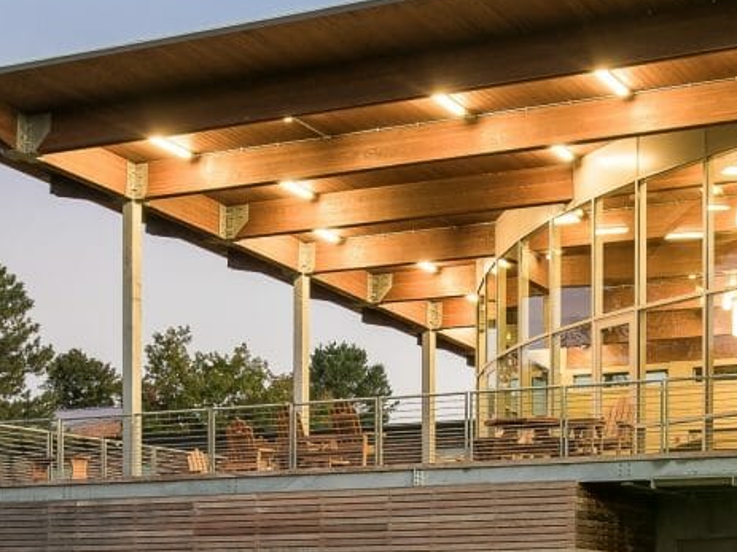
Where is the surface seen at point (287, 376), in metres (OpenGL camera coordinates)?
(-3.26, -4.03, -70.04)

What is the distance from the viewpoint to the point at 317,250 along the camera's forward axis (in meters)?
32.7

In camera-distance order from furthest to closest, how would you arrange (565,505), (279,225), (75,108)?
(279,225)
(75,108)
(565,505)

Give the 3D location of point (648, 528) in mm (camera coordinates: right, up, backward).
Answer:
(3697, -3340, -22988)

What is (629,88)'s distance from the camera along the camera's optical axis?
871 inches

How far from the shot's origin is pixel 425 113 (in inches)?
931

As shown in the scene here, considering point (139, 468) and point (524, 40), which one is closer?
point (524, 40)

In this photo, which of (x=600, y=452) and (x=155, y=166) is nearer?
(x=600, y=452)

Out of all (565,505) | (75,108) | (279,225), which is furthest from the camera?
(279,225)

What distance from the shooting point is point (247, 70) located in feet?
74.5

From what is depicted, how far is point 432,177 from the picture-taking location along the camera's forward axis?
27.7 metres

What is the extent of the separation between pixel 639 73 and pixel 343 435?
620 centimetres

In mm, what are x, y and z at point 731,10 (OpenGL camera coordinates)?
(4103, 3005, -19737)

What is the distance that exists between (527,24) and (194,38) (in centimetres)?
410

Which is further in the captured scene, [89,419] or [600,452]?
[89,419]

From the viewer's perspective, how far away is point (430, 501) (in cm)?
2168

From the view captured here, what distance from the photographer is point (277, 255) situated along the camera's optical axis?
31.6 metres

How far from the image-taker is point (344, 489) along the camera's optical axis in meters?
22.3

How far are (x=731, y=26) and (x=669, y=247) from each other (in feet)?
12.7

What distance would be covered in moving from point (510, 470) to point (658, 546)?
126 inches

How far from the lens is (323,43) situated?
21.5 metres

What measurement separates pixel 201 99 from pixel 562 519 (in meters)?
7.53

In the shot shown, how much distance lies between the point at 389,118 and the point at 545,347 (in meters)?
4.31
